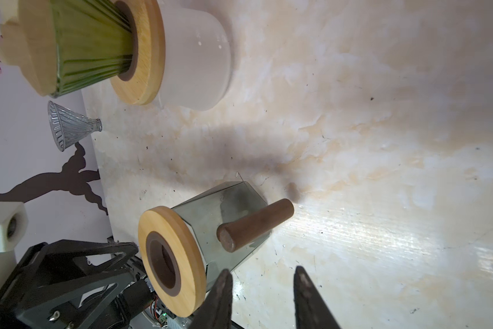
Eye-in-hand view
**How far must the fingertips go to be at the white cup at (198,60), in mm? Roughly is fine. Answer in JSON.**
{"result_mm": 185}

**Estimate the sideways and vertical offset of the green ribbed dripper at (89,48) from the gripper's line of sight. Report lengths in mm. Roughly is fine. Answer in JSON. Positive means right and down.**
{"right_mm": -115, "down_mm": -94}

